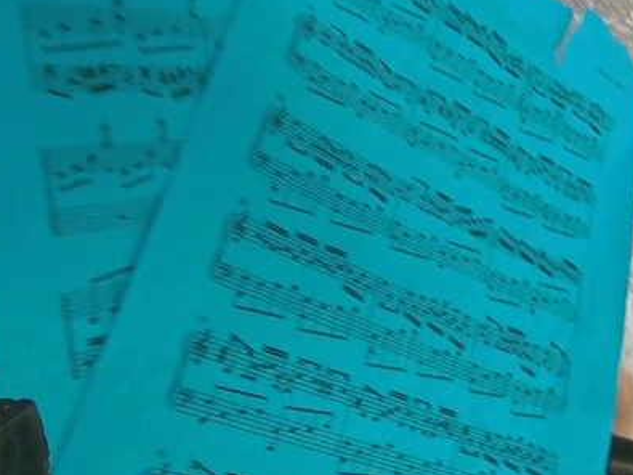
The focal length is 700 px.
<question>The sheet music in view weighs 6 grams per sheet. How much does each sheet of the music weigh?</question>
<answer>Each sheet weighs 6 grams.</answer>
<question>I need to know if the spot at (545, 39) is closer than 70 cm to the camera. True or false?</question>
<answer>true</answer>
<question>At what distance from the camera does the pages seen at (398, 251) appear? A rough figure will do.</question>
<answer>roughly 26 cm</answer>
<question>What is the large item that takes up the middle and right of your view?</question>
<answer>It is a teal sheet of paper printed with music notation.</answer>
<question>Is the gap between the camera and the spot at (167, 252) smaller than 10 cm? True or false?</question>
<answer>false</answer>
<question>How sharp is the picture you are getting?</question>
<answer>Somewhat soft and blurry</answer>
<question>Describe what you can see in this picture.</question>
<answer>Teal pages of printed sheet music overlap one another on a speckled surface, with small dark shapes at the lower left and lower right edges.</answer>
